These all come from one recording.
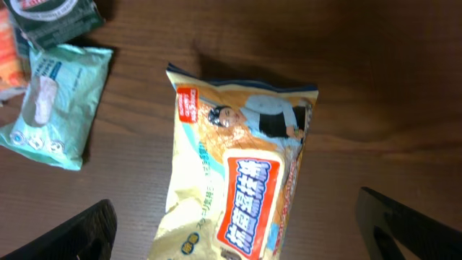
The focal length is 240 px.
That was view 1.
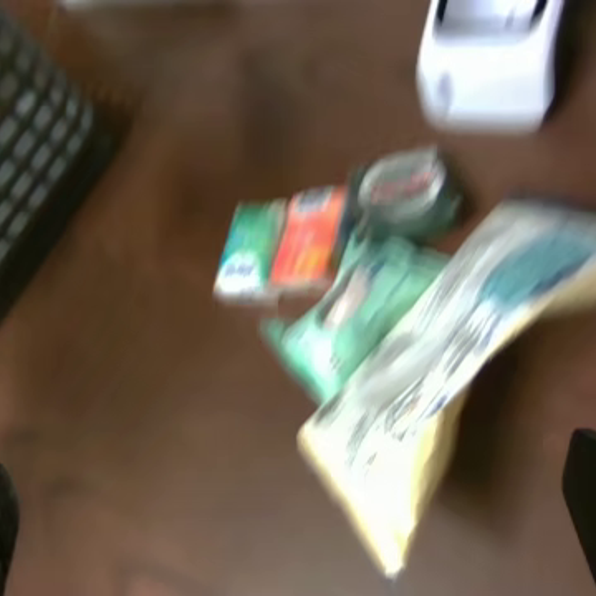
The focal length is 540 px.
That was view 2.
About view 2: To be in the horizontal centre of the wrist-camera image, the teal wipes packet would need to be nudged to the left.
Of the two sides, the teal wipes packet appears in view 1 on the left.
